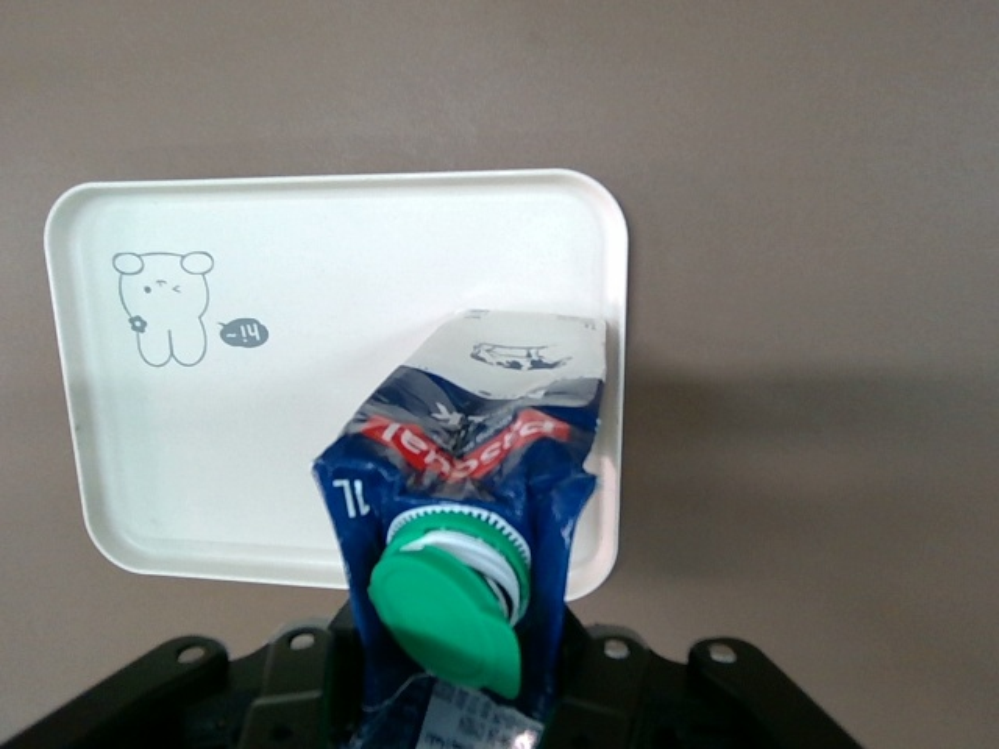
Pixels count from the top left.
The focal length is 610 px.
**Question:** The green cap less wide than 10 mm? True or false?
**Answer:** false

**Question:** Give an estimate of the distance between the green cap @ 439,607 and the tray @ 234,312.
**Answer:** 264 mm

